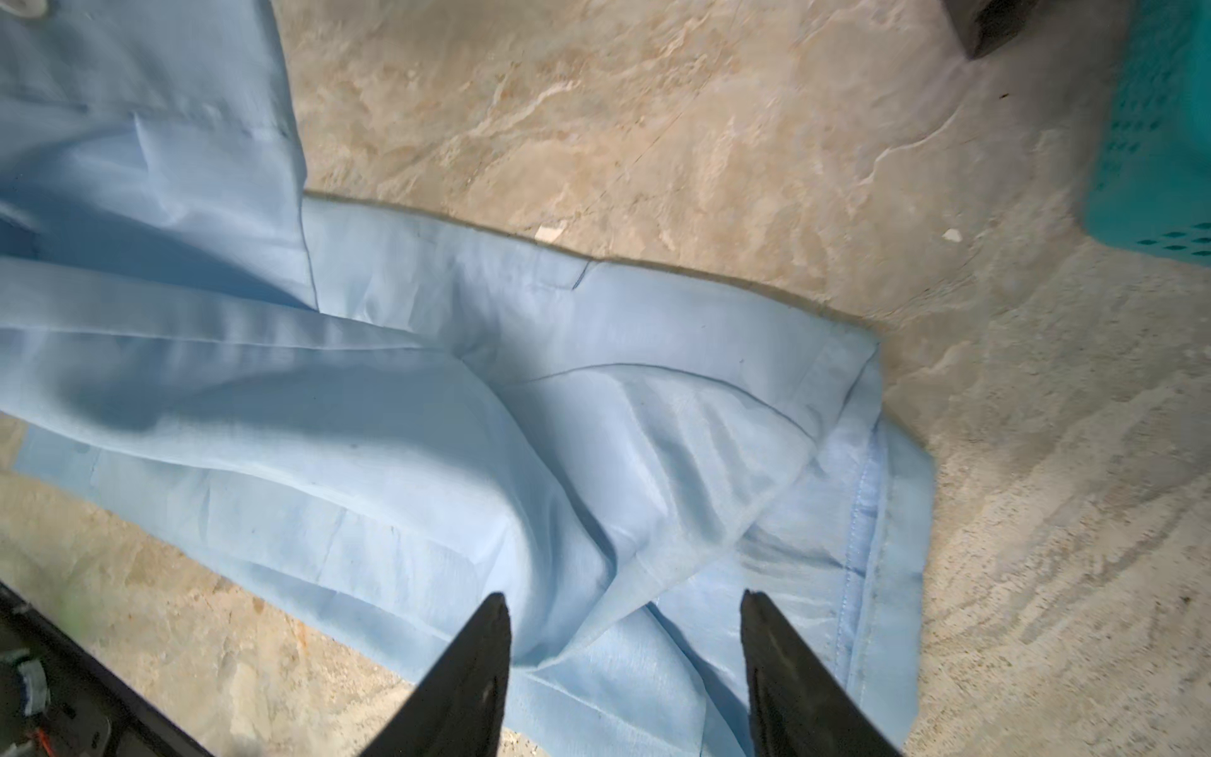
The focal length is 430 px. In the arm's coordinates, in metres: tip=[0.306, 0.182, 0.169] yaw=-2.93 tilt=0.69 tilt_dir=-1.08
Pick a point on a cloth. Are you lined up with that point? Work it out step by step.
Cloth: at (511, 369)
Going straight down, the gripper lands at: (673, 528)
Error right in the picture ≈ -0.101 m
Error up in the picture ≈ 0.085 m
Picture right, in the arm's axes = (cos(yaw), sin(yaw)) = (cos(-2.93), sin(-2.93)) = (-0.978, -0.210)
Picture up, in the arm's axes = (-sin(yaw), cos(yaw)) = (0.210, -0.978)
Move = error right × picture right + error up × picture up = -0.101 × (-0.978, -0.210) + 0.085 × (0.210, -0.978) = (0.117, -0.062) m
Target = tip + move = (0.306, 0.182) + (0.117, -0.062) = (0.423, 0.120) m
Length of the move = √(0.117² + (-0.062)²) = 0.132 m
Lined up (within 0.02 m)? 0.132 ≥ 0.02, so no
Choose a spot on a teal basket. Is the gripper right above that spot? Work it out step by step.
Teal basket: at (1124, 214)
Going straight down, the gripper lands at: (673, 528)
Error right in the picture ≈ 0.212 m
Error up in the picture ≈ 0.136 m
Picture right, in the arm's axes = (cos(yaw), sin(yaw)) = (cos(-2.93), sin(-2.93)) = (-0.978, -0.210)
Picture up, in the arm's axes = (-sin(yaw), cos(yaw)) = (0.210, -0.978)
Move = error right × picture right + error up × picture up = 0.212 × (-0.978, -0.210) + 0.136 × (0.210, -0.978) = (-0.179, -0.178) m
Target = tip + move = (0.306, 0.182) + (-0.179, -0.178) = (0.127, 0.004) m
Length of the move = √((-0.179)² + (-0.178)²) = 0.252 m
Lined up (within 0.02 m)? 0.252 ≥ 0.02, so no
